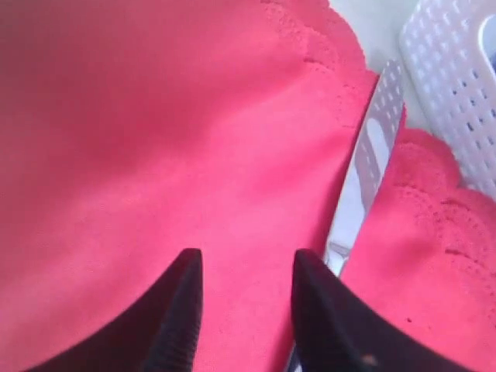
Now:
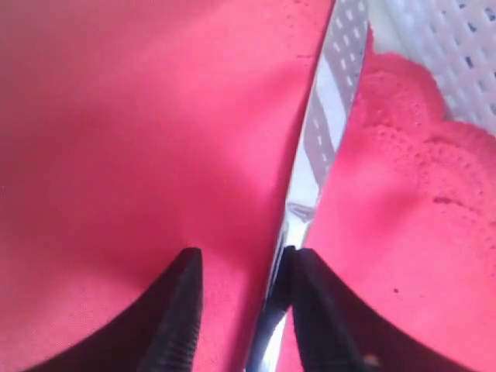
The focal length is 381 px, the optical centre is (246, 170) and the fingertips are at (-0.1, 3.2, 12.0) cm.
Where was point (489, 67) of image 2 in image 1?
[492, 151]
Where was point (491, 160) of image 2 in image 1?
[494, 224]
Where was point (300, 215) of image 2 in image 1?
[341, 253]
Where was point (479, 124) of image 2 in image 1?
[485, 193]
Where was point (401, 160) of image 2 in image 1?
[421, 216]
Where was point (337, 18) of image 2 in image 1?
[382, 97]
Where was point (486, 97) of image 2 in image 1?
[490, 173]
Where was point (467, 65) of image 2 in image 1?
[477, 147]
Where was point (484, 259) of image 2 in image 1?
[484, 303]
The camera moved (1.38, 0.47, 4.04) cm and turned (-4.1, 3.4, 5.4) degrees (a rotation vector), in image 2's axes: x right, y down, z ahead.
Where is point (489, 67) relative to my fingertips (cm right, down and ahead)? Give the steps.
In image 1: (492, 151)
Lens distortion: small
With the camera's turn undone = (492, 151) rotated by (4.1, -3.4, -5.4) degrees = (459, 103)
Disparity in y = 103 - 67 = 36 px
Pixels from centre = 103 - 170 = -67 px
Depth = (focal length * move down - pixels from centre * move ahead) / disparity = (381 * 0.47 - (-67) * 4.04) / 36 = (179.07 - (-270.68)) / 36 = 449.75 / 36 = 12.5 cm
Right of the camera = (x - centre x) * depth / focal length = (489 - 246) * 12.5 / 381 = 8.0 cm
Down from the camera = (y - centre y) * depth / focal length = (67 - 170) * 12.5 / 381 = -3.4 cm
Offset = (right, down, depth) - fingertips = (8.0, -3.4, 12.5) - (-0.1, 3.2, 12.0) = (8.1, -6.6, 0.5) cm
Between the fingers? no
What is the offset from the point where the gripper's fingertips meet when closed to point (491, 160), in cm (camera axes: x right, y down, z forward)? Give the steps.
In image 1: (494, 224)
Lens distortion: small
With the camera's turn undone = (494, 224) rotated by (4.1, -3.4, -5.4) degrees = (464, 174)
Disparity in x = 464 - 491 = -27 px
Pixels from centre = 464 - 246 = 218 px
Depth = (focal length * move right - pixels from centre * move ahead) / disparity = (381 * 1.38 - 218 * 4.04) / (-27) = (525.78 - 880.72) / (-27) = -354.94 / (-27) = 13.1 cm
Right of the camera = (x - centre x) * depth / focal length = (491 - 246) * 13.1 / 381 = 8.4 cm
Down from the camera = (y - centre y) * depth / focal length = (160 - 170) * 13.1 / 381 = -0.3 cm
Offset = (right, down, depth) - fingertips = (8.4, -0.3, 13.1) - (-0.1, 3.2, 12.0) = (8.5, -3.5, 1.1) cm
Between the fingers? no
